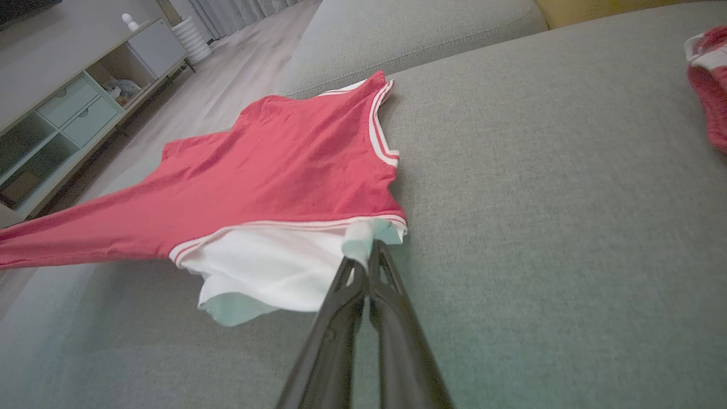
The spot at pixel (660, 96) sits 20.8 cm from the camera.
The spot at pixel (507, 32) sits 47.0 cm from the camera.
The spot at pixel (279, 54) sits 200.8 cm from the camera.
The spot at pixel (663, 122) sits 19.3 cm from the camera.
